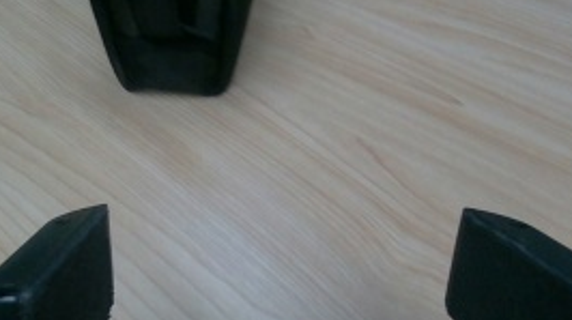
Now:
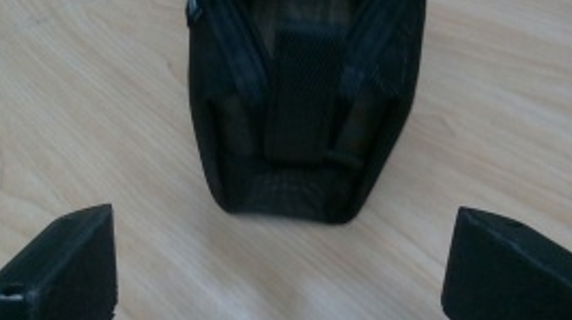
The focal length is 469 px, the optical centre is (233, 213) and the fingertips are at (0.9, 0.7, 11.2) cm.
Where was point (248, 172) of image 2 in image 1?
[138, 54]
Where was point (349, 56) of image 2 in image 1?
out of view
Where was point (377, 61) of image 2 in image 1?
out of view
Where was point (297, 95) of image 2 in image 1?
out of view
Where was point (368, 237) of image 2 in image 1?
[234, 104]
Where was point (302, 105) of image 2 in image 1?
out of view
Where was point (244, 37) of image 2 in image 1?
out of view
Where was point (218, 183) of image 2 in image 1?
[120, 68]
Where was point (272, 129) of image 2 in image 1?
[143, 7]
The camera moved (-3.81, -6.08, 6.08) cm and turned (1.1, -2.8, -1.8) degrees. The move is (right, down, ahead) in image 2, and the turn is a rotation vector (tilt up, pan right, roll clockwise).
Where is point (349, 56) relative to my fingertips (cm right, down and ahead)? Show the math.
In image 1: out of view, so can't triangulate
Estimated depth ≈ 14.1 cm
Right of the camera = (x - centre x) × depth / focal length = (349 - 233) × 14.1 / 469 = 3.5 cm
Down from the camera = (y - centre y) × depth / focal length = (56 - 213) × 14.1 / 469 = -4.7 cm
From the fingertips = (right, down, depth) - fingertips = (3.5, -4.7, 14.1) - (0.9, 0.7, 11.2) = (2.6, -5.4, 2.9) cm
Between the fingers? no
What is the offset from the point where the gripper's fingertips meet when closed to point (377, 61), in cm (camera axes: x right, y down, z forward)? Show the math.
In image 1: out of view, so can't triangulate
Estimated depth ≈ 14.1 cm
Right of the camera = (x - centre x) × depth / focal length = (377 - 233) × 14.1 / 469 = 4.3 cm
Down from the camera = (y - centre y) × depth / focal length = (61 - 213) × 14.1 / 469 = -4.6 cm
From the fingertips = (right, down, depth) - fingertips = (4.3, -4.6, 14.1) - (0.9, 0.7, 11.2) = (3.4, -5.3, 2.9) cm
Between the fingers? no
